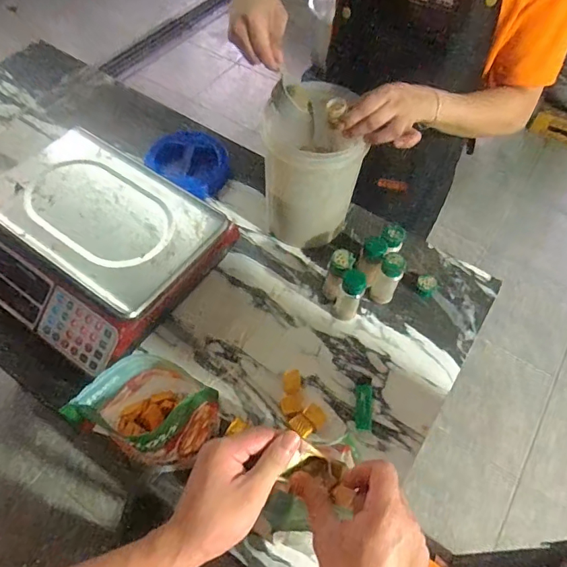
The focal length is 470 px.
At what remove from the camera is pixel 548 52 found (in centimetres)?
75.6

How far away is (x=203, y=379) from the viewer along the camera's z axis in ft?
2.317

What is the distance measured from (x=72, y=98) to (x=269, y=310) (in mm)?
736

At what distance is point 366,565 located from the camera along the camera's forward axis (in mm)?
341

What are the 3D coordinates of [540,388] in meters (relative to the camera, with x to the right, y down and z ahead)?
(0.936, 0.381, 1.699)

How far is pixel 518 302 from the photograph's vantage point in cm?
195.2

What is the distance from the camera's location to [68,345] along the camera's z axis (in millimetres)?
684

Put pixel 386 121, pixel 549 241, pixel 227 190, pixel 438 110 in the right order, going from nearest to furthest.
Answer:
pixel 386 121 → pixel 438 110 → pixel 227 190 → pixel 549 241

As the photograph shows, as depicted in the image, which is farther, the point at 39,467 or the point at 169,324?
the point at 39,467

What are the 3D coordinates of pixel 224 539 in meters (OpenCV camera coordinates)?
(-0.047, 0.204, 0.373)

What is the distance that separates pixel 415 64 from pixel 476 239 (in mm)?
1687

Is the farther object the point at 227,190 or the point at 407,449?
the point at 227,190

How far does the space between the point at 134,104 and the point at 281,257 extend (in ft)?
1.917

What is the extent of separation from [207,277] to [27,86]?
74.0 cm

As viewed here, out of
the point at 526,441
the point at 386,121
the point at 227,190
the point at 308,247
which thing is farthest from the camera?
the point at 526,441

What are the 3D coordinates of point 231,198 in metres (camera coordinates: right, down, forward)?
(-0.103, -0.168, 0.928)

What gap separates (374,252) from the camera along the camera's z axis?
757mm

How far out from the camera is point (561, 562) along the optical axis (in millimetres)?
821

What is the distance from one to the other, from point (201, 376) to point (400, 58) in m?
0.614

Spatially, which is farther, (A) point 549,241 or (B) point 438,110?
(A) point 549,241

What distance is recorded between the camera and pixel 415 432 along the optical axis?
676 millimetres

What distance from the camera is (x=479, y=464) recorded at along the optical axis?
1.493 metres

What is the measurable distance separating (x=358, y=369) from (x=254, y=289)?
0.217m
